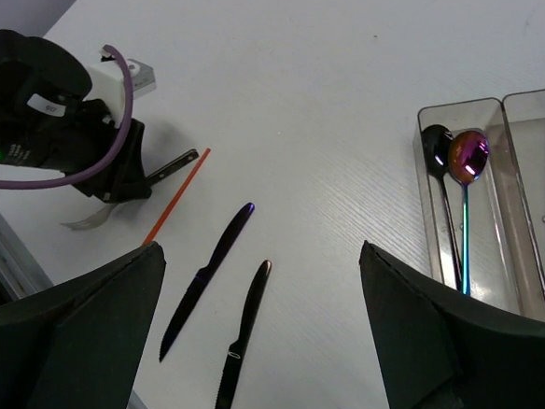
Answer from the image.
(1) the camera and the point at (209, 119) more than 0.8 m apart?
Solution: No.
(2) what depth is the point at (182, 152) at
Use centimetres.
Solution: 50.4 cm.
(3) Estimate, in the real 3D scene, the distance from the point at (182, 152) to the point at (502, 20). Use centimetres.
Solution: 43.4 cm.
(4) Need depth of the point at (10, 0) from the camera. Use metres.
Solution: 0.630 m.
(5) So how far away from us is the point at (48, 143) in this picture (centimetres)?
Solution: 33.9 cm.
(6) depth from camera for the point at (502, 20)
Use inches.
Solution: 17.1 in.
